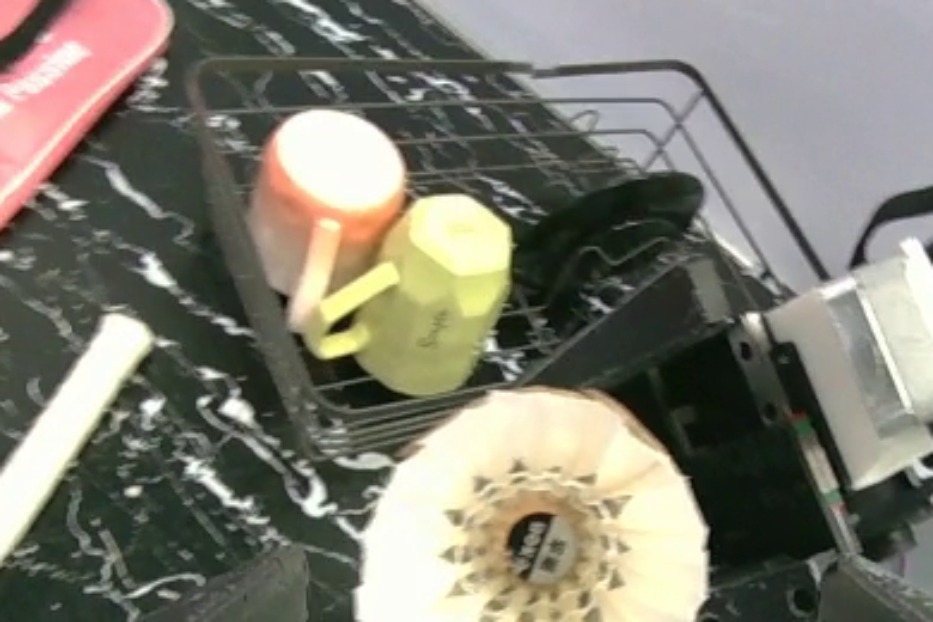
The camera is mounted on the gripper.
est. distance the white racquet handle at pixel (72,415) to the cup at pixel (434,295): 0.208 m
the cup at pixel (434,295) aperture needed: 0.078 m
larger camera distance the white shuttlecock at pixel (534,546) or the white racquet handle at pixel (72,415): the white racquet handle
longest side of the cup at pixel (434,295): 0.125 m
